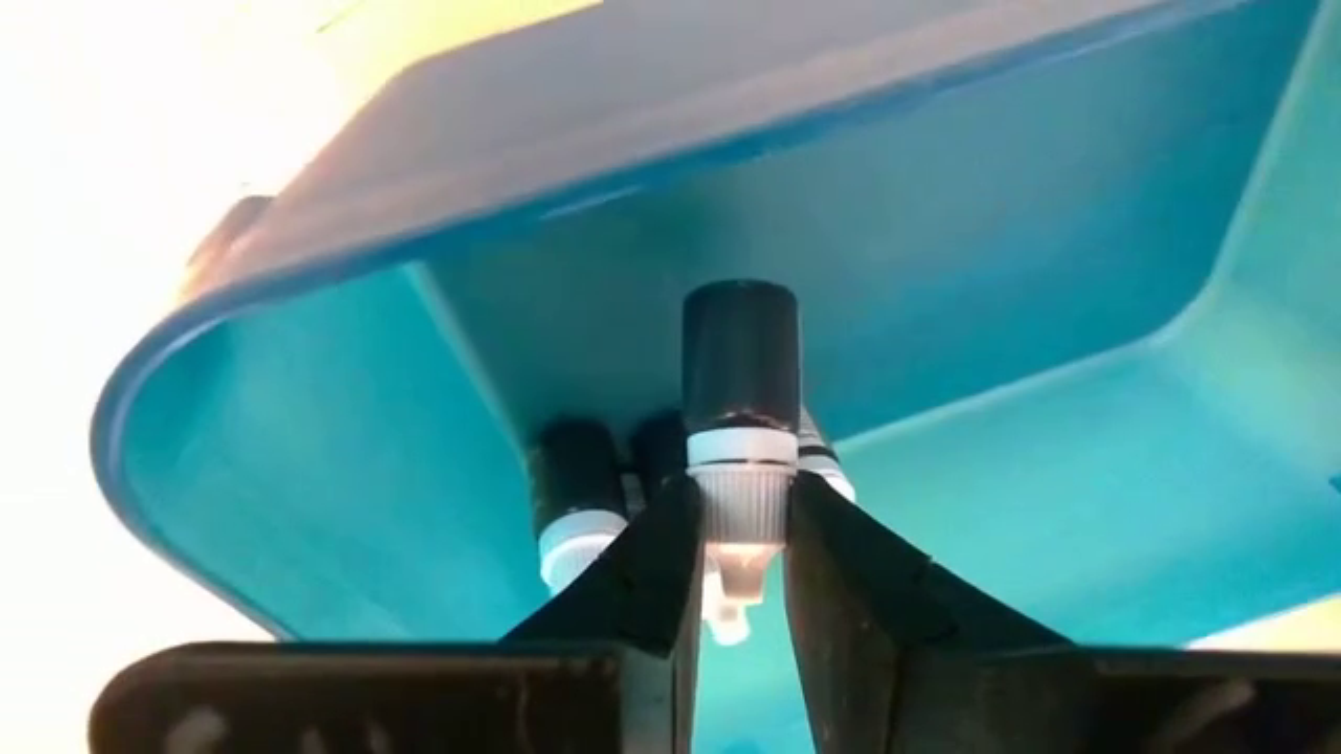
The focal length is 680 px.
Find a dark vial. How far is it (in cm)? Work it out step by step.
Location: (742, 361)
Edge pixels: (682, 357), (799, 357)
Size in the image = 799 - 682 = 117 px
Physical size ≈ 1.9 cm
Depth = focal length · physical size / size in the image = 680 · 1.9 / 117 = 11.0 cm
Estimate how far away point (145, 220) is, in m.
0.098
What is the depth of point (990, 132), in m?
0.122
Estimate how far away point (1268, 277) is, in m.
0.153
